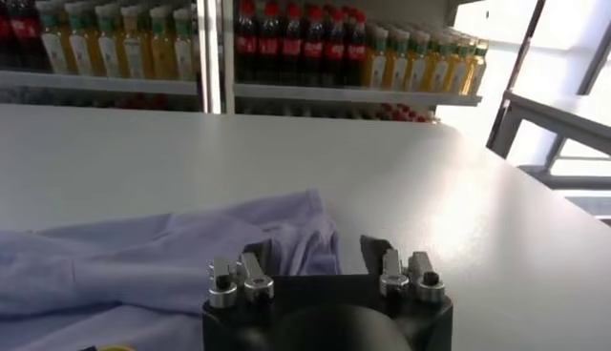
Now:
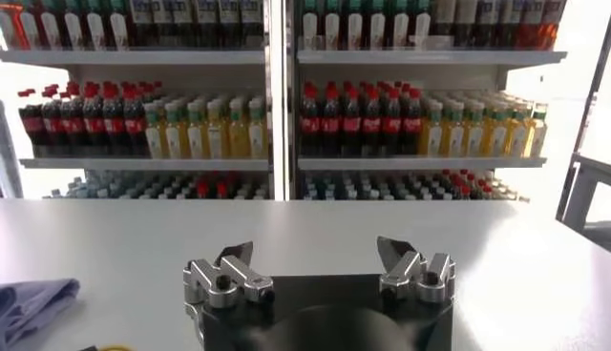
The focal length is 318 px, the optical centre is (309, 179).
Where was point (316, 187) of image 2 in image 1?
hidden
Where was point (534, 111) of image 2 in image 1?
[476, 47]
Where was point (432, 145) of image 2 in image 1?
[375, 76]
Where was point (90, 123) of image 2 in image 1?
out of view
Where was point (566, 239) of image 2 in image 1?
[483, 157]
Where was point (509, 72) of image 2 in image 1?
[459, 6]
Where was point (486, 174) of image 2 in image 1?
[426, 113]
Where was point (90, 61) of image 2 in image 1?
out of view
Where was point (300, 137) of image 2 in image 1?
[234, 59]
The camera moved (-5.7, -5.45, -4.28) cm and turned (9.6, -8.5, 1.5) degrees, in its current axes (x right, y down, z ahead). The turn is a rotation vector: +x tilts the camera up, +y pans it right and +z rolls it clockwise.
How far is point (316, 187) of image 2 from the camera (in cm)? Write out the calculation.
Match in image 1: hidden, so can't triangulate
Depth ≈ 129.0 cm
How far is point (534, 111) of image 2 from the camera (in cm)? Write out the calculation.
Match in image 1: (476, 47)
Lens distortion: small
Corrected for the turn = (476, 47) rotated by (-9.6, 8.5, -1.5) degrees = (527, 92)
Parallax in y = 92 - 111 = -19 px
Pixels from centre = 92 - 179 = -87 px
Depth = (focal length * move down - pixels from centre * move ahead) / parallax = (318 * (-5.45) - (-87) * (-4.28)) / (-19) = (-1733.1 - 372.36) / (-19) = -2105.46 / (-19) = 110.8 cm
